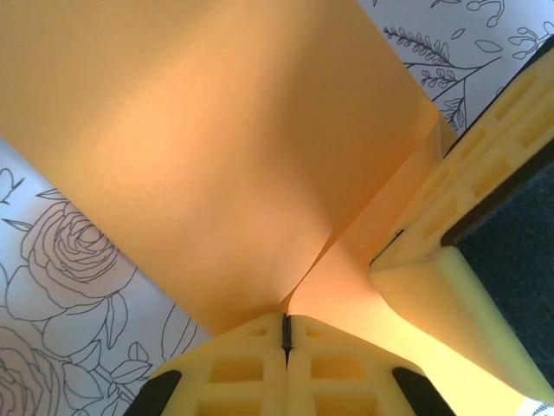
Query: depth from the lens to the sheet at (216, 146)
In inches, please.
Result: Close to 3.6 in.
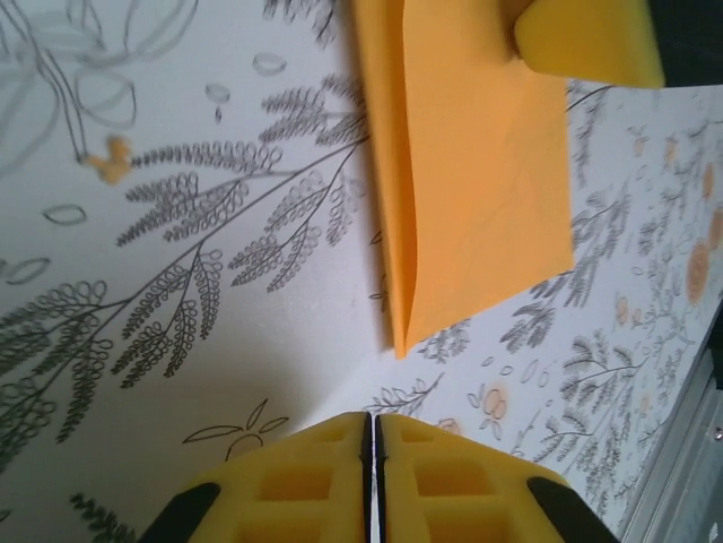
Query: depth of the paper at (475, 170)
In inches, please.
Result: Close to 5.2 in.
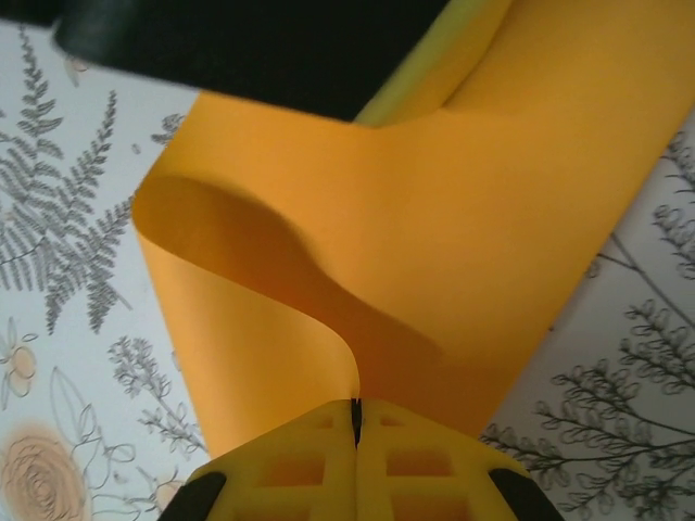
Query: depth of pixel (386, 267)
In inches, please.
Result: Close to 3.9 in.
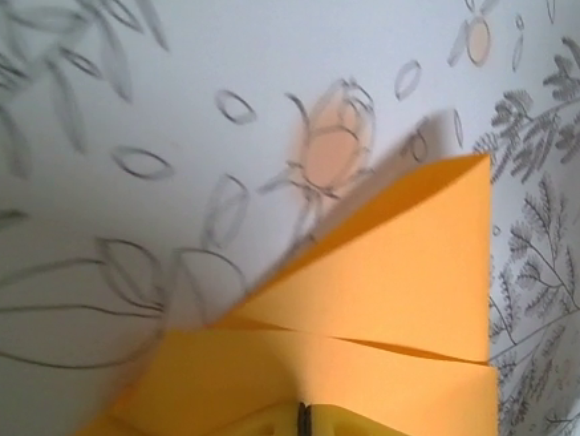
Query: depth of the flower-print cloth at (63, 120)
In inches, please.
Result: Close to 2.3 in.
